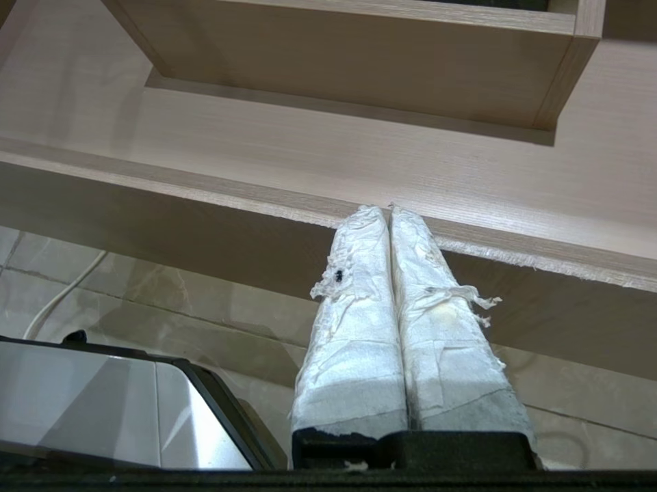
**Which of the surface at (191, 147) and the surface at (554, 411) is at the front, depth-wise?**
the surface at (191, 147)

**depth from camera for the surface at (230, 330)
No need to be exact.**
66 cm

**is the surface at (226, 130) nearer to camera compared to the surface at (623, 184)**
no

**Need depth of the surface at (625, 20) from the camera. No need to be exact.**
43 cm

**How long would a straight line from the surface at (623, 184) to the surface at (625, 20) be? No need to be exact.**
18 cm

